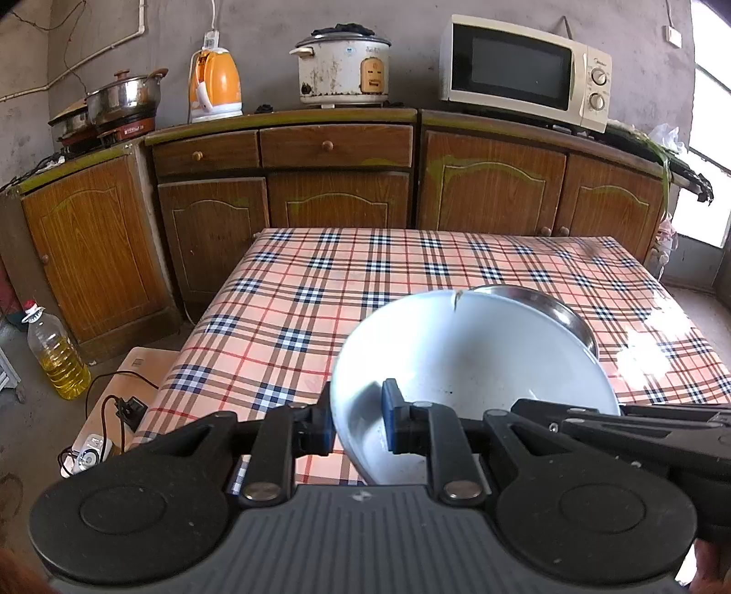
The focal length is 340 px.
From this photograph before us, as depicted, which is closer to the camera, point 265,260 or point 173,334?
point 265,260

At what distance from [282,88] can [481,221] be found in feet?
2.975

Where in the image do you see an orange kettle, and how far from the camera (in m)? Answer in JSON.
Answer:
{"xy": [217, 87], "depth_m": 0.768}

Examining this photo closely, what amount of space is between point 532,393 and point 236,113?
107.4 cm

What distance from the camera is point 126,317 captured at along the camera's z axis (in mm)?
964

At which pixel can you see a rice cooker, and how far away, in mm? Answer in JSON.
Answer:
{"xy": [342, 64], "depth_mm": 747}

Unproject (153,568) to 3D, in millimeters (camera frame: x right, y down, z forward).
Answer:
(-34, 42, 35)

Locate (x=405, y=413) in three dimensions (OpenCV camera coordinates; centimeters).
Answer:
(1.4, 3.4, 10.8)

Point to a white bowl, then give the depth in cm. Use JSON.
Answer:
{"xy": [475, 357], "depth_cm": 18.0}

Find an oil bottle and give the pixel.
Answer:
[57,357]

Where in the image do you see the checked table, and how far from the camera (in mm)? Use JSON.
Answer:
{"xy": [320, 293], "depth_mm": 521}

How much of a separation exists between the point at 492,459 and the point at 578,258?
736 millimetres

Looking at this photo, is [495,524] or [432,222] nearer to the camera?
[495,524]

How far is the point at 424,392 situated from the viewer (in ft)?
0.575

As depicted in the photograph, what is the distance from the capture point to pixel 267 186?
83.5cm

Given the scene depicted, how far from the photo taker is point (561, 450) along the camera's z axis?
7.0 cm

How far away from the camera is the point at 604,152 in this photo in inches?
25.76

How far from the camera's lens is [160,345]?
3.478ft

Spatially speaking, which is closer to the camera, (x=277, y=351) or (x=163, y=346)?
(x=277, y=351)

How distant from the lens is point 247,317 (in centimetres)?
45.5

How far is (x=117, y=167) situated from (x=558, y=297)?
1.143 meters

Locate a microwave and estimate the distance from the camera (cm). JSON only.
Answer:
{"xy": [525, 69], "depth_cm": 63.7}

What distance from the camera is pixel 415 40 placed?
3.051ft
